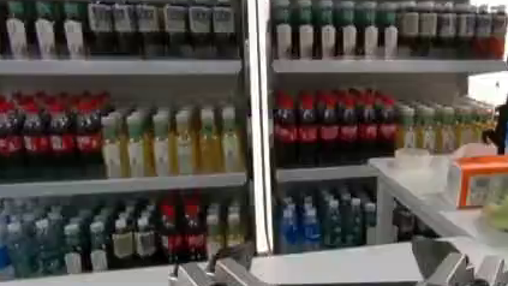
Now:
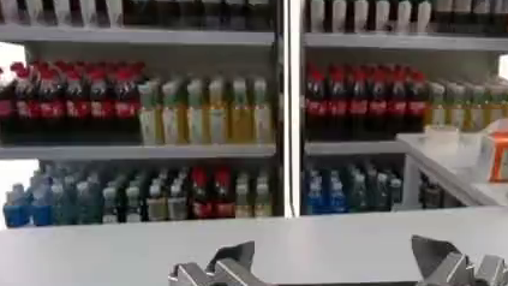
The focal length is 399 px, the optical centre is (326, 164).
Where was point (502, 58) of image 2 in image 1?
[470, 78]
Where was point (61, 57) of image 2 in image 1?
[18, 90]
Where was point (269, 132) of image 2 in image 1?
[239, 161]
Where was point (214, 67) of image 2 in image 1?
[181, 97]
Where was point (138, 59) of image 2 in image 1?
[101, 90]
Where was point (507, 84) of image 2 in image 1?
[476, 104]
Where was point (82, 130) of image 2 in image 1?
[41, 165]
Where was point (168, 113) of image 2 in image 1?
[133, 145]
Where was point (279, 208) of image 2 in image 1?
[251, 239]
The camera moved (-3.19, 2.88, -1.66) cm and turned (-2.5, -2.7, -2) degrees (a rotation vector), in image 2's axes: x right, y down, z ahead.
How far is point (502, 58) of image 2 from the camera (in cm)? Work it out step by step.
In image 1: (470, 78)
Lens distortion: small
Corrected for the turn = (470, 78) rotated by (2.5, 2.7, 2) degrees = (497, 63)
Parallax in x = 497 − 502 = -5 px, too small to triangulate
Depth by eye ≈ 173.7 cm
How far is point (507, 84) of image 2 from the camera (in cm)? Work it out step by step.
In image 1: (476, 104)
Lens distortion: small
Corrected for the turn = (476, 104) rotated by (2.5, 2.7, 2) degrees = (501, 90)
Parallax in x = 501 − 507 = -6 px, too small to triangulate
Depth by eye ≈ 150.5 cm
